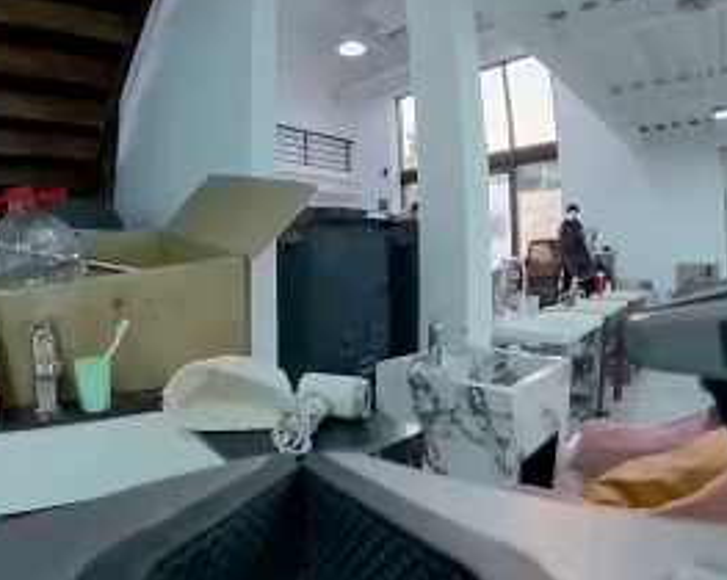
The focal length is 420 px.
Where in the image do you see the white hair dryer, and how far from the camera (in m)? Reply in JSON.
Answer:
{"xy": [319, 401], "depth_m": 0.671}

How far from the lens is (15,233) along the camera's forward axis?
705 millimetres

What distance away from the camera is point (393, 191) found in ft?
19.806

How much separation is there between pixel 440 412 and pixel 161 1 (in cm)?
233.9

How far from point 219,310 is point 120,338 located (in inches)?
9.40

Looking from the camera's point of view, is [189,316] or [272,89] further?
[272,89]

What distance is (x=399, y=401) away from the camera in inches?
49.17

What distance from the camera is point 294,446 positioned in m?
0.584

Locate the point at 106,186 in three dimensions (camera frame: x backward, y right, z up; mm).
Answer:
(-2237, -1604, 638)

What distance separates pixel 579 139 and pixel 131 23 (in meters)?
5.051

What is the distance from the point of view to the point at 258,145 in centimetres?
119.5

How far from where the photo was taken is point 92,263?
94.1cm

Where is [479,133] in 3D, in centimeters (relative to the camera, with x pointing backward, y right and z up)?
(-169.2, 50.6, 64.8)

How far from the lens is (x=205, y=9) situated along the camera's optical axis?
1.376 meters

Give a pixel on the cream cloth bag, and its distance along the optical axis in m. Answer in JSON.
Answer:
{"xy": [219, 390], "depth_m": 0.658}

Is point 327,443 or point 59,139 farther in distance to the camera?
point 59,139

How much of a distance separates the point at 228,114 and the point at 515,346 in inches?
60.94

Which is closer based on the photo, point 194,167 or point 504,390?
point 504,390

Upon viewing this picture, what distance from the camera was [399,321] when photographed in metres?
1.953
